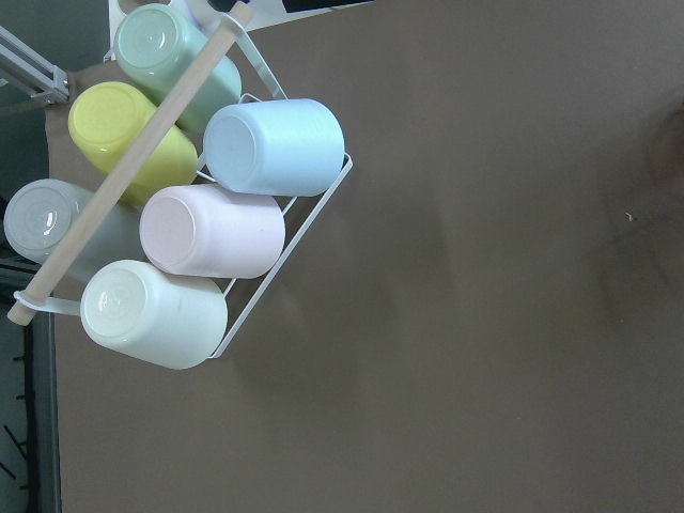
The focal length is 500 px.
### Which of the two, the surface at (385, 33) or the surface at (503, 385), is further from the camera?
The surface at (385, 33)

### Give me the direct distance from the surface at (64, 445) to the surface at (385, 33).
19.9 inches

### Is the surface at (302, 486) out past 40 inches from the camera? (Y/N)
N

